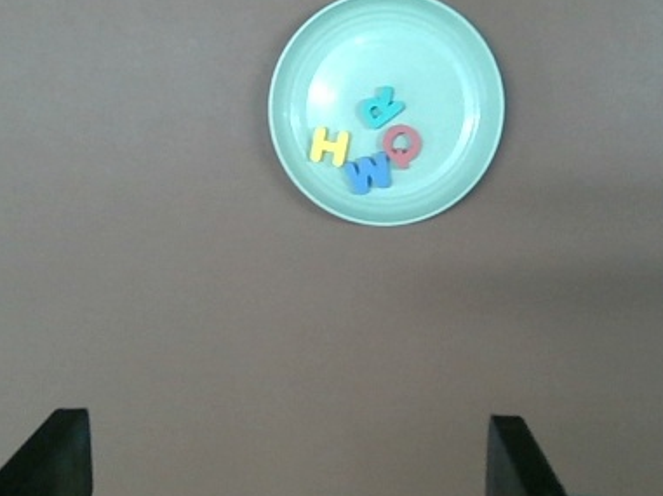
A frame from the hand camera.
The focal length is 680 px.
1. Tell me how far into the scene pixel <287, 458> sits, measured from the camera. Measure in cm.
65.3 centimetres.
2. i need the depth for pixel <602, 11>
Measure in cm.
56.6 centimetres.
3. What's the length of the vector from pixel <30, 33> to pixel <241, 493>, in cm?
46.9 centimetres.
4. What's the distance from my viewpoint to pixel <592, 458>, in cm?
64.1 centimetres.
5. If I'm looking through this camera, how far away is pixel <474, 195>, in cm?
60.0 centimetres.
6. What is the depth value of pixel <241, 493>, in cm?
66.1 centimetres.
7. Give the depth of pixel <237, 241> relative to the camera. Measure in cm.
61.7 centimetres.
